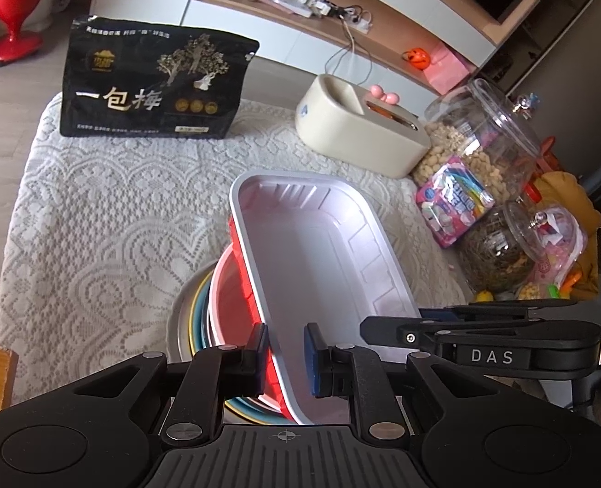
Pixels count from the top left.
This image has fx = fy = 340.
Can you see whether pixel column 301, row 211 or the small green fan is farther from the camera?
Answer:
There isn't a small green fan in this view.
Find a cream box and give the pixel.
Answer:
column 358, row 128
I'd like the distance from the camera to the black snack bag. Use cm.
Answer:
Estimated at 35.6 centimetres.
